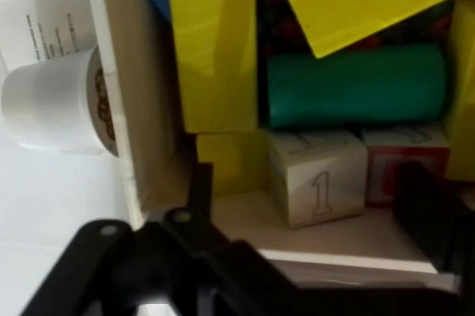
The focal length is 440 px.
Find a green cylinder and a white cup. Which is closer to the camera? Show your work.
Green cylinder: pixel (357, 85), depth: about 15.3 cm
White cup: pixel (50, 103), depth: about 17.3 cm
Depths: 15.3 < 17.3
Closer to the camera: green cylinder
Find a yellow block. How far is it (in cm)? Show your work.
Location: (215, 46)
Opposite edges: (176, 54), (256, 50)
Span in the image = sqrt((256 - 176)^2 + (54 - 50)^2) = 80 px
Real span: about 2.9 cm
Distance from the camera = focal length * real span / span in the image = 440 * 2.9 / 80 = 15.9 cm
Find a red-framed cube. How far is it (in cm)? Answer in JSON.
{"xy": [387, 158], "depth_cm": 15.7}
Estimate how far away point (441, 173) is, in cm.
15.8
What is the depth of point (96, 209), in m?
0.254
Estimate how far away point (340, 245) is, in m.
0.159
